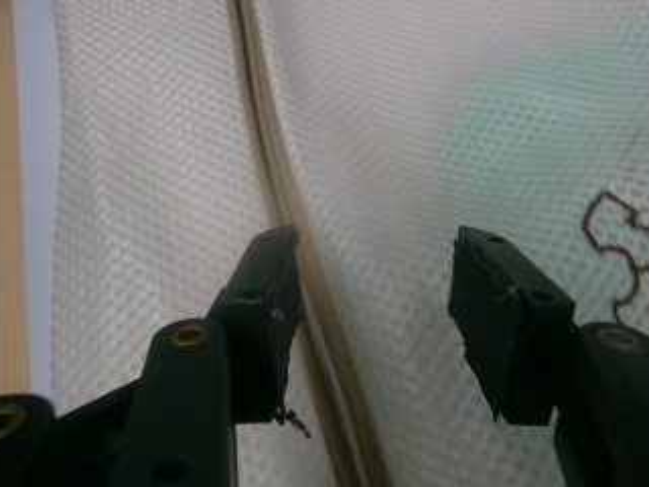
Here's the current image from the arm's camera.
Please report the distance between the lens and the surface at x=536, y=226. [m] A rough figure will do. Approximately 0.14 m
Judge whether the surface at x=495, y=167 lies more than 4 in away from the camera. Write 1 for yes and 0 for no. 1
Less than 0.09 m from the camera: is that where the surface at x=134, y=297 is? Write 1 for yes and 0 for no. 0
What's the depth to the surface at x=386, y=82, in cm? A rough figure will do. Approximately 17 cm
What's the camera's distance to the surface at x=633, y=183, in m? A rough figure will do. Approximately 0.14 m
